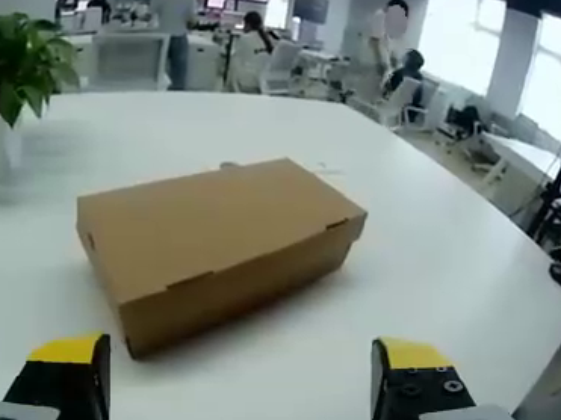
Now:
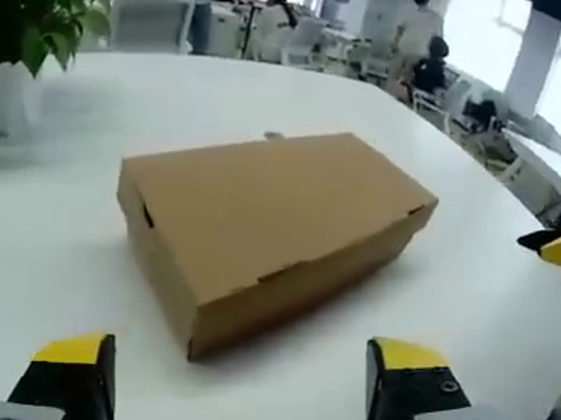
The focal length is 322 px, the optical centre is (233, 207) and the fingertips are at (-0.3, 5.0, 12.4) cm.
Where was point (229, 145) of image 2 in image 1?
[181, 177]
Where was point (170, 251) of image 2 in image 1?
[104, 268]
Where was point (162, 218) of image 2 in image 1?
[102, 242]
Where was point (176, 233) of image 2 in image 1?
[112, 254]
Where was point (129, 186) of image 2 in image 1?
[82, 219]
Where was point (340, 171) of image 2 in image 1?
[272, 194]
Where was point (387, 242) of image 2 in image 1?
[315, 252]
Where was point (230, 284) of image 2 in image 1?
[147, 290]
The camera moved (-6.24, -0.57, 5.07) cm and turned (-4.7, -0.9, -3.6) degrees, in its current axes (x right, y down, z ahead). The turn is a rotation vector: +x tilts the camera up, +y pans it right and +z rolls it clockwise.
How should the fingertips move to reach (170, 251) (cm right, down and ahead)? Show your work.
In image 1: (104, 268)
Lens distortion: too large to triangulate
Estimated depth ≈ 19.6 cm
Right of the camera = (x - centre x) · depth / focal length = (170 - 233) · 19.6 / 322 = -3.8 cm
Down from the camera = (y - centre y) · depth / focal length = (251 - 207) · 19.6 / 322 = 2.7 cm
Offset = (right, down, depth) - fingertips = (-3.8, 2.7, 19.6) - (-0.3, 5.0, 12.4) = (-3.5, -2.3, 7.2) cm
Would closing now pinch that exact spot? no
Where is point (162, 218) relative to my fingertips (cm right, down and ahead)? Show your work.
In image 1: (102, 242)
Lens distortion: too large to triangulate
Estimated depth ≈ 21.6 cm
Right of the camera = (x - centre x) · depth / focal length = (162 - 233) · 21.6 / 322 = -4.8 cm
Down from the camera = (y - centre y) · depth / focal length = (218 - 207) · 21.6 / 322 = 0.7 cm
Offset = (right, down, depth) - fingertips = (-4.8, 0.7, 21.6) - (-0.3, 5.0, 12.4) = (-4.5, -4.3, 9.2) cm
Would closing now pinch that exact spot? no
